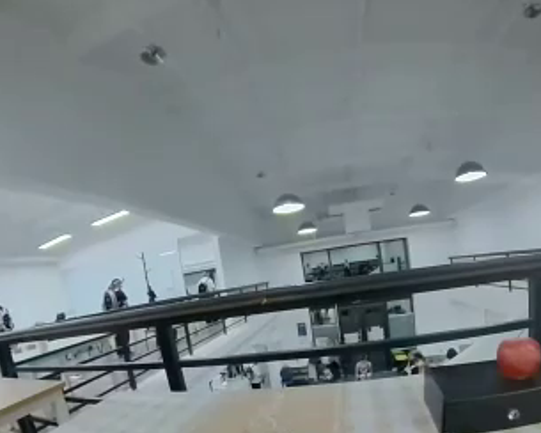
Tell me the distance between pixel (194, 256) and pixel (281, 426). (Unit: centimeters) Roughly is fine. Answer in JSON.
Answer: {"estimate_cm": 549}
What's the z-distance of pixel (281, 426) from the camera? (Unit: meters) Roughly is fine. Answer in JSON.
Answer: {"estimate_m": 0.41}
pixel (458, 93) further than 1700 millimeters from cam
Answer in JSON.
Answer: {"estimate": true}
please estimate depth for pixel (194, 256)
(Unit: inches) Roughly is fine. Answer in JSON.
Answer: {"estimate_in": 222}
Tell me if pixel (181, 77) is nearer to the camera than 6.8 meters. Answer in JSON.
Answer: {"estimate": true}
